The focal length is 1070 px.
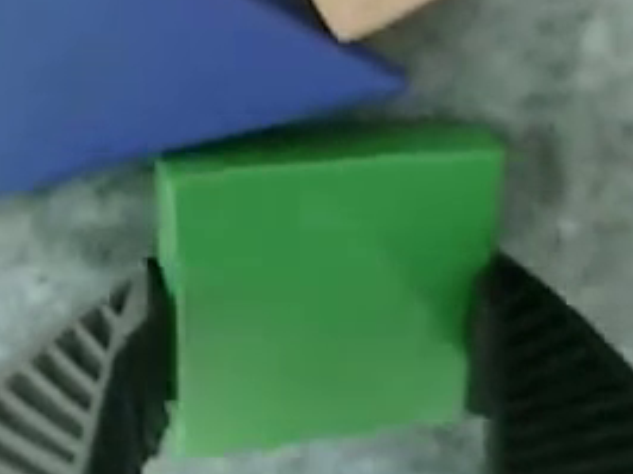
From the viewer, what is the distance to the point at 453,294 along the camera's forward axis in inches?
4.58

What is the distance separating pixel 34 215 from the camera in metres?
0.120

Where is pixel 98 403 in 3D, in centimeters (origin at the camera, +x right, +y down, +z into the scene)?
(-2.0, 1.5, 9.9)

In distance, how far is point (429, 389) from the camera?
4.81 inches

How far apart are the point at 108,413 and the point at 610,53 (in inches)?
2.49

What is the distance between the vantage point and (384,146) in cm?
10.9

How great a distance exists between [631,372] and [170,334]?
0.048m

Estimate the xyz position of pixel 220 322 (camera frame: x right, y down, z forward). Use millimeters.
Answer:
(-10, 9, 113)

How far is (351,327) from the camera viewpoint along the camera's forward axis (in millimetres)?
116

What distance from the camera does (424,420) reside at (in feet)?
0.408

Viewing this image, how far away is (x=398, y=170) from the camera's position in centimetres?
10.7

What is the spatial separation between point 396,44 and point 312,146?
0.048 feet

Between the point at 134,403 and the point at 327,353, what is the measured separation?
0.022 metres

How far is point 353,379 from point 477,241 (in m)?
0.021

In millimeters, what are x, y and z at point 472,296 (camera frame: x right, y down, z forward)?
(17, 6, 117)

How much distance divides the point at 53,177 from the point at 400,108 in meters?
0.037

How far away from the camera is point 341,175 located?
10.6cm

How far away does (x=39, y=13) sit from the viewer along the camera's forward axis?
10.0 centimetres
